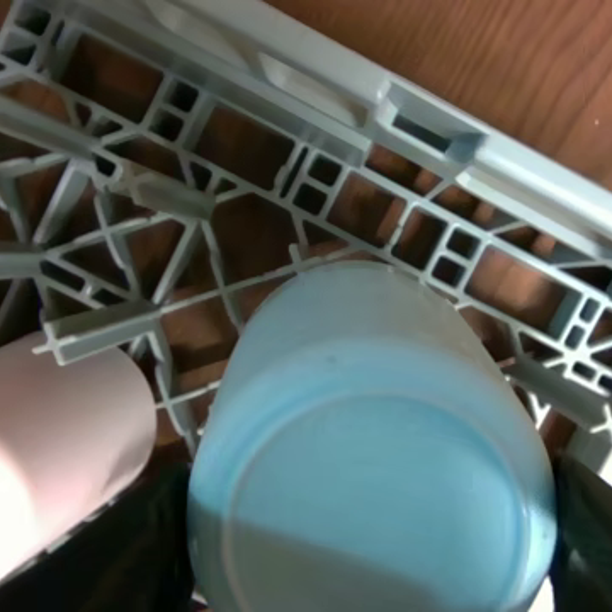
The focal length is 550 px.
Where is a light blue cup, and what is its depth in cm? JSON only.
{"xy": [373, 504], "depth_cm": 8.1}
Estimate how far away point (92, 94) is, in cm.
24.0
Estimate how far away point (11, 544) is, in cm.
15.2
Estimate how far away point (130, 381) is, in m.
0.219
